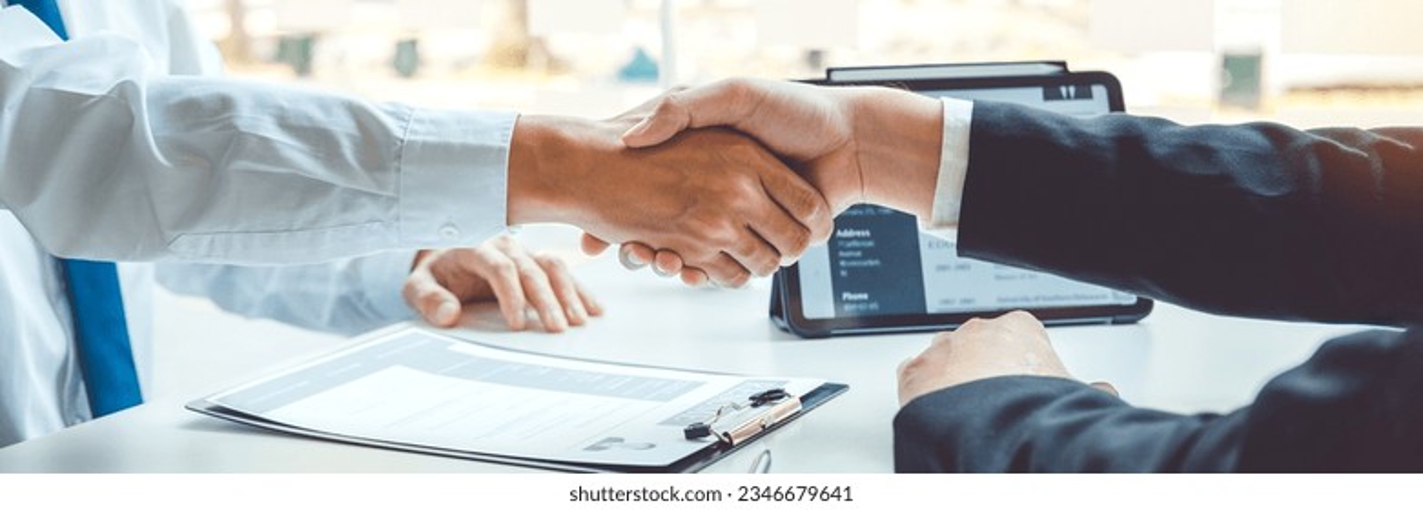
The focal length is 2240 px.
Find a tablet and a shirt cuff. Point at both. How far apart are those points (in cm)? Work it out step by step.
Tablet: pixel (931, 266), depth ≈ 144.0 cm
Shirt cuff: pixel (454, 177), depth ≈ 128.0 cm
Difference across the image ≈ 29.3 cm
Depth difference = 144.0 − 128.0 = 16.0 cm
Distance = √(difference across the image² + depth difference²) = √(29.3² + 16.0²) = 33.4 cm
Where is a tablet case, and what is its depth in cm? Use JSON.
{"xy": [933, 75], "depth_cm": 146.2}
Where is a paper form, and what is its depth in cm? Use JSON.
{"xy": [498, 401], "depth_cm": 123.1}
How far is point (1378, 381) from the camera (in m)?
0.985
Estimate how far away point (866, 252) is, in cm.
144.0
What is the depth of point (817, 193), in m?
1.367
